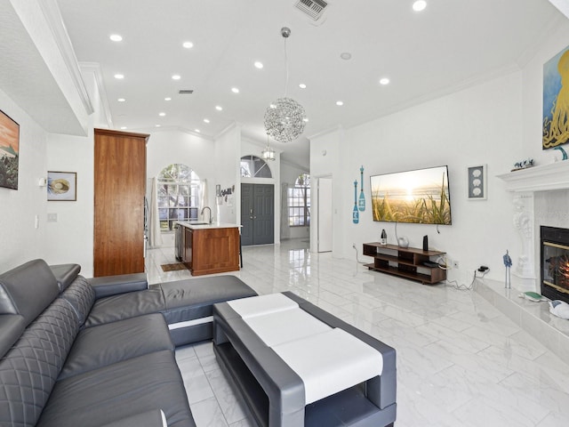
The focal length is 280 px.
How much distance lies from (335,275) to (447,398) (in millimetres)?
3360

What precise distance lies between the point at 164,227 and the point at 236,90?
5.34 meters

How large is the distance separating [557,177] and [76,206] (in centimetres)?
568

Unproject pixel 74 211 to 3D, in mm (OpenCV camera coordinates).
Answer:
(-2955, -31, 3928)

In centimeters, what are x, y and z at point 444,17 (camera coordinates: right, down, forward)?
(178, -218, 310)

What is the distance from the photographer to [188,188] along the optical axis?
9.52 m

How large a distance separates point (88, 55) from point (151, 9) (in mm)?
1520

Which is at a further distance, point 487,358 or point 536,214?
point 536,214

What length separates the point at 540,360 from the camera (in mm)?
2275

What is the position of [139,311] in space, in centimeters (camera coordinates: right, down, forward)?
(-119, 81, 229)

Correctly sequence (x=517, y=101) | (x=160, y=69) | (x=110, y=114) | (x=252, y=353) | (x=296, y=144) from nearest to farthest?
(x=252, y=353), (x=517, y=101), (x=160, y=69), (x=110, y=114), (x=296, y=144)

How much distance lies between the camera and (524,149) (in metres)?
3.66

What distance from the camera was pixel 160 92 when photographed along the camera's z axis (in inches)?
231

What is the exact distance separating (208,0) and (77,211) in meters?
3.26

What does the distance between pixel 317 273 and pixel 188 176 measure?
6.19 m

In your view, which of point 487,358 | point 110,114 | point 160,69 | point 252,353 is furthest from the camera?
point 110,114

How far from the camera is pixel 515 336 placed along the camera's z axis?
2.70 m

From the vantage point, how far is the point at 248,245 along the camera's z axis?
30.1 feet

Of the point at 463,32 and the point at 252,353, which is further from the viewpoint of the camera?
the point at 463,32

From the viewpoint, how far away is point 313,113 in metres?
6.33

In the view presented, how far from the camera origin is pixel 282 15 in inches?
138

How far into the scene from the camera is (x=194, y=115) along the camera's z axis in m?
7.79
